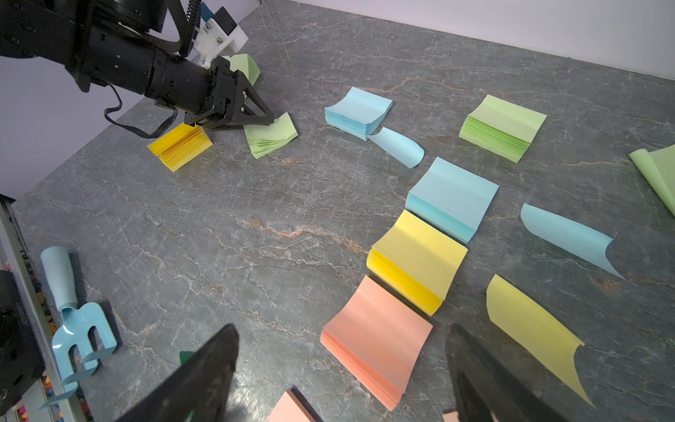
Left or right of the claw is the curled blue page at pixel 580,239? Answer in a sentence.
Aligning the TCP with the curled blue page at pixel 580,239 requires a shift to the right.

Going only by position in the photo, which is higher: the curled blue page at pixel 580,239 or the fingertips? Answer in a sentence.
The curled blue page at pixel 580,239 is higher in the photo.

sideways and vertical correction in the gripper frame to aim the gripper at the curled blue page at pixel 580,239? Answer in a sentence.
The in-plane displacement from the gripper axis to the curled blue page at pixel 580,239 amounts to 24.0 cm right and 4.7 cm down.

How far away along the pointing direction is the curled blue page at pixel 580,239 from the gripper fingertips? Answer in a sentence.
Ignoring sideways offset, the curled blue page at pixel 580,239 is ahead of the fingertips along the gripper's axis by 13.7 cm.

